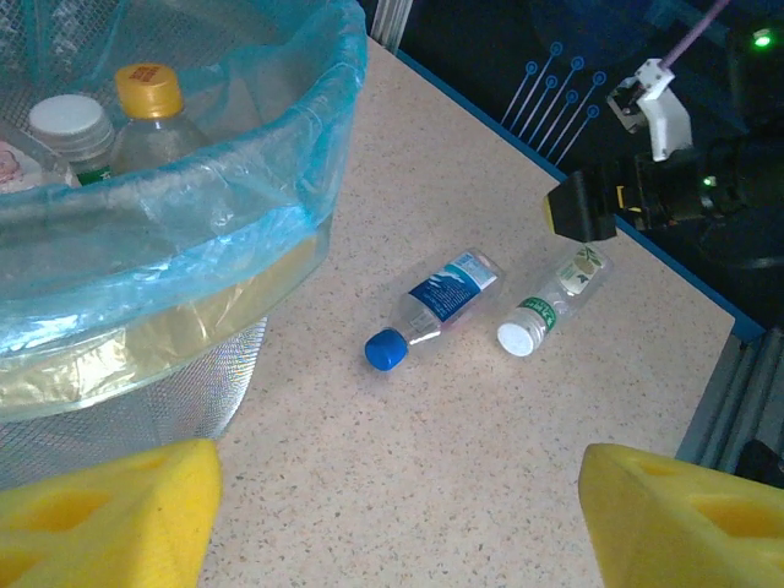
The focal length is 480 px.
Would the left arm have the shorter reach to the bin near x=263, y=227, if arms stood at the photo's left and right edges?
A) no
B) yes
B) yes
Were the photo reflected across its vertical midline, where would the bin near x=263, y=227 end up, right or left?
A) right
B) left
A) right
